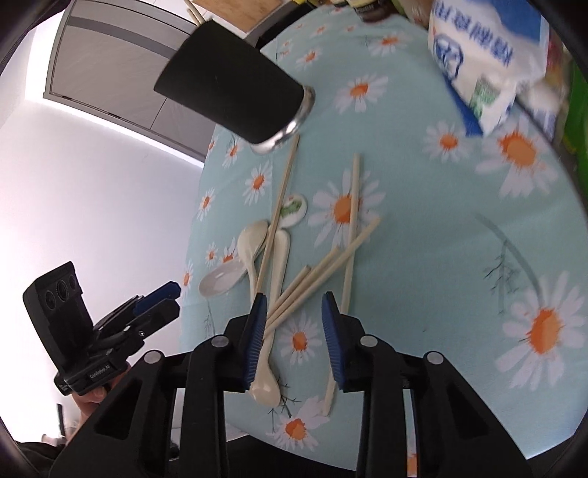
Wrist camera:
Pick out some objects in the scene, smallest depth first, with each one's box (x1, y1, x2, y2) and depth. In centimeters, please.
1. wooden chopstick: [322, 153, 360, 416]; 12.8 cm
2. wooden chopstick: [264, 217, 381, 338]; 15.3 cm
3. white spoon: [250, 229, 290, 408]; 15.4 cm
4. wooden chopstick: [266, 247, 340, 330]; 16.3 cm
5. black cylindrical utensil holder: [154, 21, 306, 145]; 16.5 cm
6. wooden chopstick: [268, 265, 311, 317]; 17.1 cm
7. wooden chopstick: [256, 133, 300, 293]; 20.1 cm
8. white spoon: [237, 220, 269, 305]; 21.4 cm
9. white spoon: [198, 257, 247, 298]; 22.2 cm

